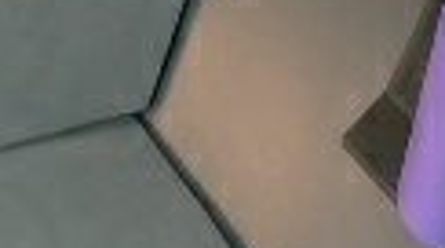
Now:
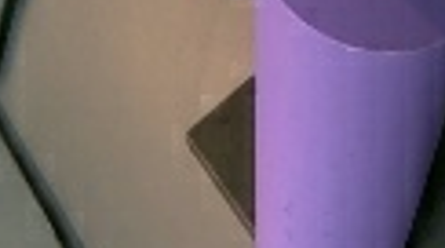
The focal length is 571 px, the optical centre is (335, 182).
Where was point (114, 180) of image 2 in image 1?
[260, 175]
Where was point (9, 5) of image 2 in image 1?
[166, 55]
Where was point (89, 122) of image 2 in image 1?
[238, 136]
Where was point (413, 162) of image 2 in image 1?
out of view
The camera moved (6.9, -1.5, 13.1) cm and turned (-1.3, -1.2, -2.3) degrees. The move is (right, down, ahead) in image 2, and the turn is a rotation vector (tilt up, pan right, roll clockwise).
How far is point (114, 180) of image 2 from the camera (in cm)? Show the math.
Match in image 1: (260, 175)
Lens distortion: small
Corrected for the turn = (260, 175) rotated by (1.3, 1.2, 2.3) degrees = (273, 159)
Parallax in x = 273 - 114 = 159 px
Pixels from centre = 273 - 335 = -62 px
Depth = (focal length × move right - pixels from centre × move ahead) / parallax = (571 × 6.9 - (-62) × 13.1) / 159 = (3939.9 - (-812.2)) / 159 = 4752.1 / 159 = 29.9 cm
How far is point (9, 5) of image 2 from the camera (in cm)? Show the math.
Match in image 1: (166, 55)
Lens distortion: small, but non-square pixels can throw off triangulation
Depth by eye ≈ 34.0 cm
